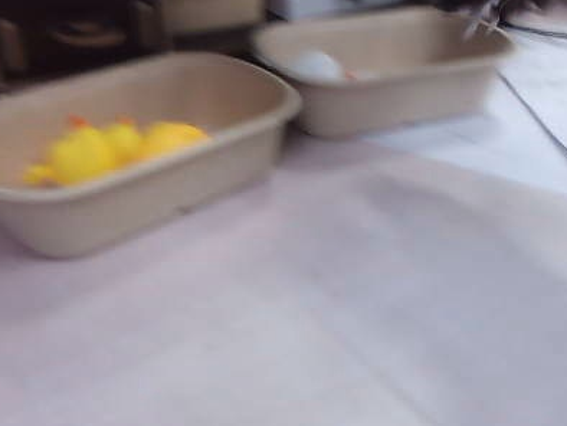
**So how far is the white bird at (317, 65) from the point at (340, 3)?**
about 99 mm

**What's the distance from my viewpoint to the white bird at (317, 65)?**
about 456 mm

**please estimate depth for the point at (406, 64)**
about 529 mm

